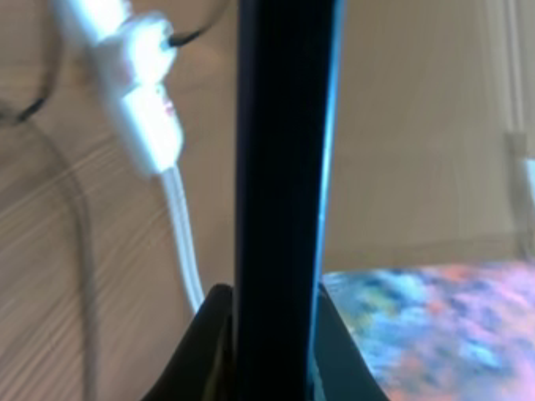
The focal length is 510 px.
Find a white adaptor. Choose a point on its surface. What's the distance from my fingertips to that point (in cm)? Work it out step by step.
Where the fingertips would meet: pixel (245, 312), depth ≈ 9.5 cm
White adaptor: pixel (120, 37), depth ≈ 41.5 cm
Ahead = object depth - fingertip depth = 41.5 - 9.5 = 32.0 cm
Right of the fingertips ≈ -10.4 cm
Down from the fingertips ≈ -10.9 cm
Distance = sqrt(ahead^2 + right^2 + down^2) = sqrt(32.0^2 + (-10.4)^2 + (-10.9)^2) = 35.4 cm
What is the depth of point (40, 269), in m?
0.336
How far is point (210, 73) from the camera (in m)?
0.757
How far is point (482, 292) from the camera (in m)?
0.880
